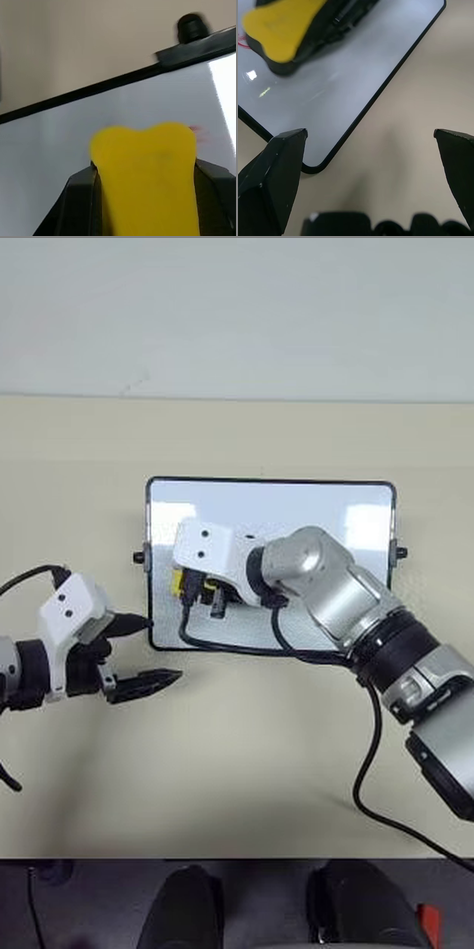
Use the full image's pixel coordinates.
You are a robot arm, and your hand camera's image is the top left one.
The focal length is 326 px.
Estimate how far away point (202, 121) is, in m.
0.119
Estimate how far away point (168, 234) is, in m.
0.089
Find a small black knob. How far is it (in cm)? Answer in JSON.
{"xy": [191, 27], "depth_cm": 12.7}
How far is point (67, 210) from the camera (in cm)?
7.5
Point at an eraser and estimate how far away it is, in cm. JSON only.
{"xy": [152, 221], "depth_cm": 9.0}
